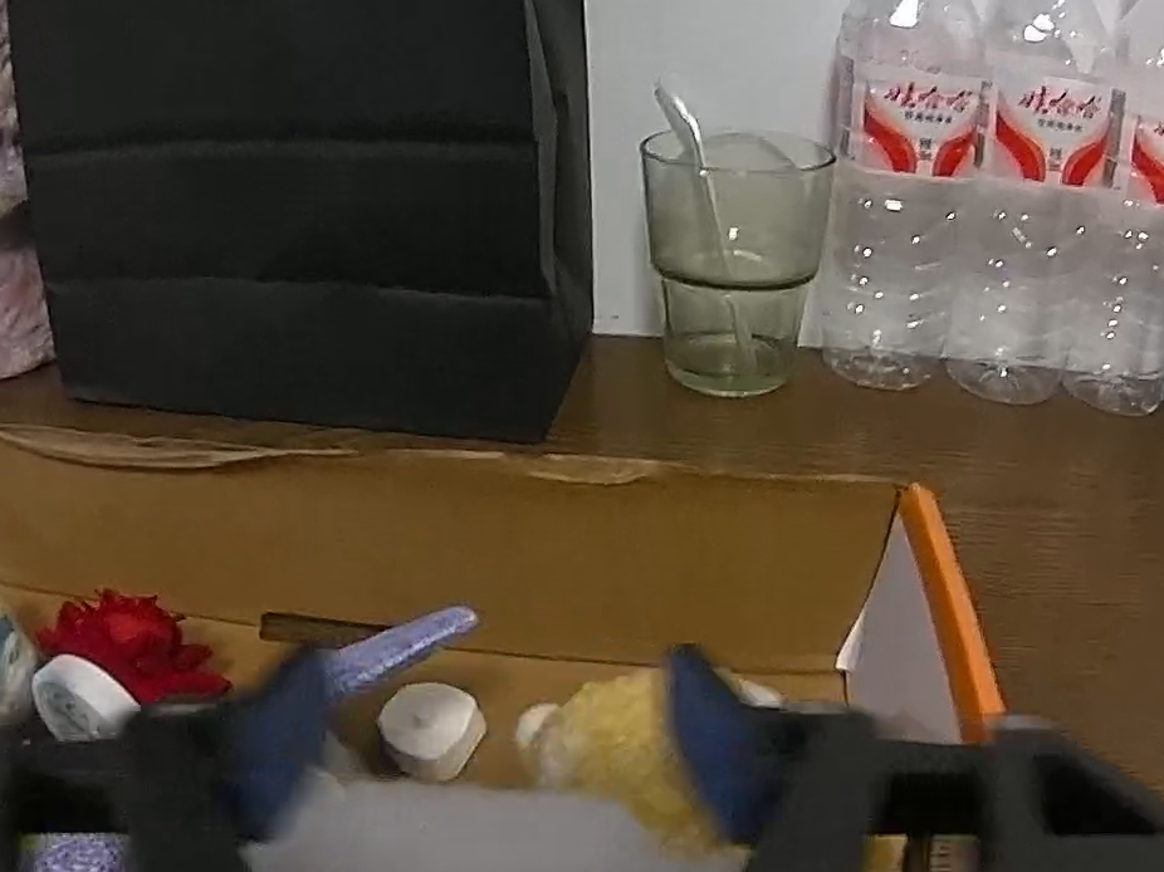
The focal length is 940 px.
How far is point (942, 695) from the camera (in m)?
0.182
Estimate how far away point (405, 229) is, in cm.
36.4
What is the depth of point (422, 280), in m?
0.372
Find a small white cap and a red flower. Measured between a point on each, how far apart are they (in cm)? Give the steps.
Small white cap: at (430, 724), depth ≈ 24.3 cm
Red flower: at (128, 630), depth ≈ 23.8 cm
Gap across the image ≈ 8.6 cm
Depth gap = 24.3 − 23.8 = 0.5 cm
Straight-line distance = √(gap across the image² + depth gap²) = √(8.6² + 0.5²) = 8.6 cm
